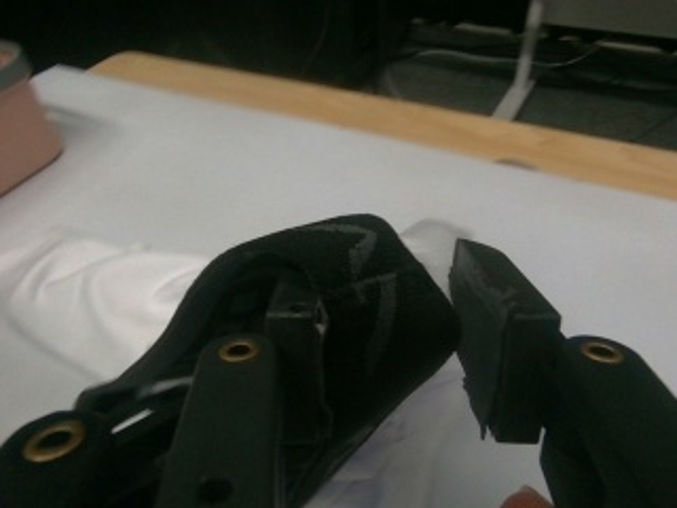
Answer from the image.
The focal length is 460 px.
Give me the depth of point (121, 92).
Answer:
19.7in
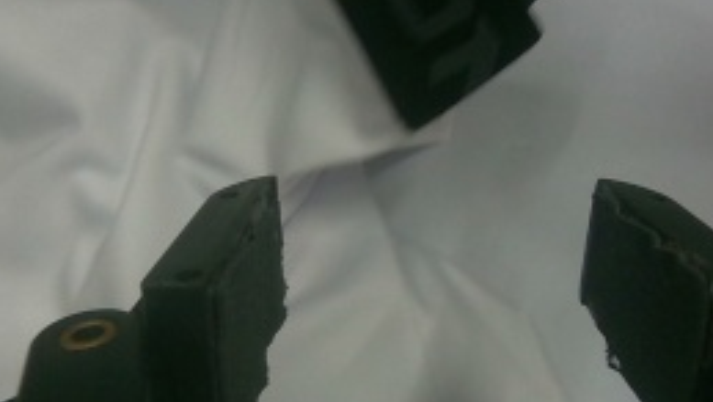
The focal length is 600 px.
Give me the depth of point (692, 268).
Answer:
2.9in
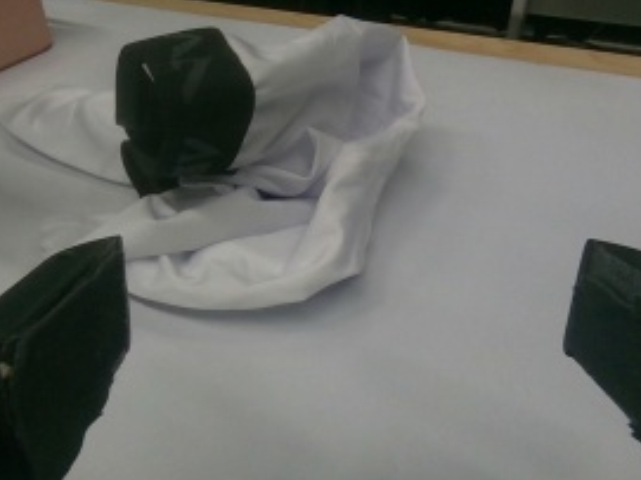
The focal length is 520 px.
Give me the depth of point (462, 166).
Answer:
12.0in
